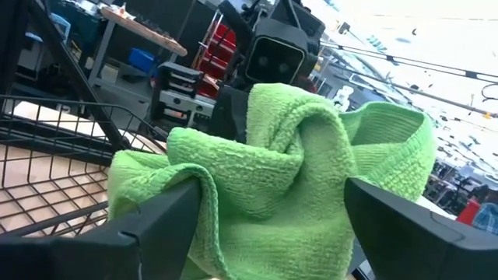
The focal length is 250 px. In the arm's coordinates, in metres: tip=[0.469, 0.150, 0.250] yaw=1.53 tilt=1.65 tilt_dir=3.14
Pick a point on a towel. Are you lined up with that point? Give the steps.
Towel: at (264, 162)
Spot straight below the gripper: (273, 188)
Error right in the picture ≈ -0.009 m
Error up in the picture ≈ -0.003 m
Picture right, in the arm's axes = (cos(yaw), sin(yaw)) = (cos(1.53), sin(1.53)) = (0.041, 0.999)
Picture up, in the arm's axes = (-sin(yaw), cos(yaw)) = (-0.999, 0.041)
Move = error right × picture right + error up × picture up = -0.009 × (0.041, 0.999) + (-0.003) × (-0.999, 0.041) = (0.003, -0.009) m
Goal = tip + move = (0.469, 0.150) + (0.003, -0.009) = (0.472, 0.141) m
Distance to move = √(0.003² + (-0.009)²) = 0.009 m
Lined up (within 0.02 m)? 0.009 < 0.02, so yes
